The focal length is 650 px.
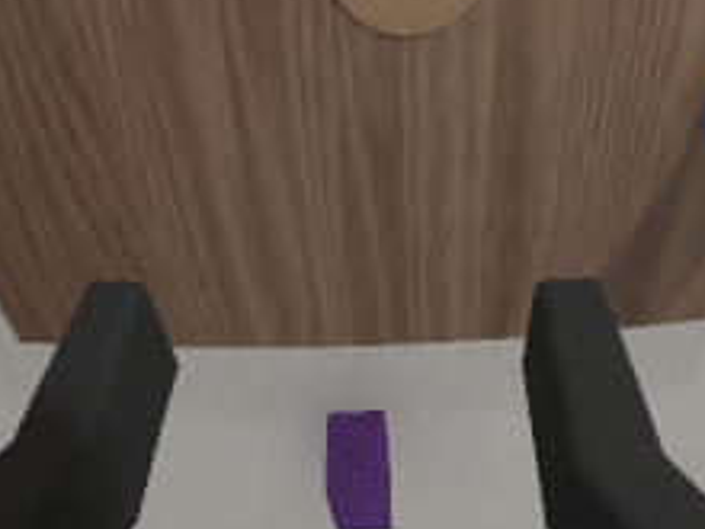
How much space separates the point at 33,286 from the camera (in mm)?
543

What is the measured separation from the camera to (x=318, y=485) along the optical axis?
2.245m

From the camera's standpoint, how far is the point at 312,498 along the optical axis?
2.321m

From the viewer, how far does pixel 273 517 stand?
2.460 meters

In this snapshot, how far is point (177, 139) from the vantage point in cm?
43.1

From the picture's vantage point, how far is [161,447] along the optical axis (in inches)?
83.30

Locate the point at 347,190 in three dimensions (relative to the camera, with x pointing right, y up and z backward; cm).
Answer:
(-0.3, 5.2, -45.5)

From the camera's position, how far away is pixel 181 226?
48.4cm

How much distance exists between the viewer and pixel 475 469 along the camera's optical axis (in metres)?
2.148

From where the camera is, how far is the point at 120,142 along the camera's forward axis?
43.4 cm
